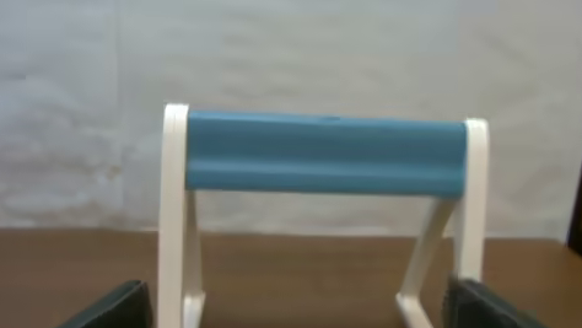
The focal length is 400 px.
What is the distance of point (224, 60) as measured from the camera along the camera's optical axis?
628mm

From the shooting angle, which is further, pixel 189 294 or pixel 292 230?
pixel 292 230

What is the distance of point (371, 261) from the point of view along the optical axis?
65.0 centimetres

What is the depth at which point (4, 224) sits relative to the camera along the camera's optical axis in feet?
2.225

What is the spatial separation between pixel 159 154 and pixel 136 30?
19.4cm

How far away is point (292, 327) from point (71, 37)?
52.3 centimetres

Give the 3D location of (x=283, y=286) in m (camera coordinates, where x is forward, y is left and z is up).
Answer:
(0.576, 0.011, -0.175)

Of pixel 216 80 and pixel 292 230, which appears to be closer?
pixel 216 80

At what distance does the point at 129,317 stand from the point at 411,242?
0.682 metres

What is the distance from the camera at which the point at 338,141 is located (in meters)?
0.374

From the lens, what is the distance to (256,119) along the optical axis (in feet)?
1.208

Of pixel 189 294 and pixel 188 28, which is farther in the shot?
pixel 188 28

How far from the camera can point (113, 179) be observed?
66.8 centimetres

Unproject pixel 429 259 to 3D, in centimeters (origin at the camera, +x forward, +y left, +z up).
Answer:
(49.3, -17.0, -11.8)

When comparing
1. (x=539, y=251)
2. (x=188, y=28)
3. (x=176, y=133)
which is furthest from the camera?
(x=539, y=251)

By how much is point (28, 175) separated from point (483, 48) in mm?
770

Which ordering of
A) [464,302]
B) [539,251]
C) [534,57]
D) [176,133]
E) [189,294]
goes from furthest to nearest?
[539,251] > [534,57] > [189,294] > [176,133] > [464,302]

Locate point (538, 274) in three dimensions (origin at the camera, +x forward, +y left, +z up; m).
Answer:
(0.639, -0.399, -0.178)

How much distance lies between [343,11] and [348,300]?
43.0cm

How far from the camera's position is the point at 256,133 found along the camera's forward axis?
36.7cm

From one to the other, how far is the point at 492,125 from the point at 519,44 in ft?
0.458

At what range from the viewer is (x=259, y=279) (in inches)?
23.27

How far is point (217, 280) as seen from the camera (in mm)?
582
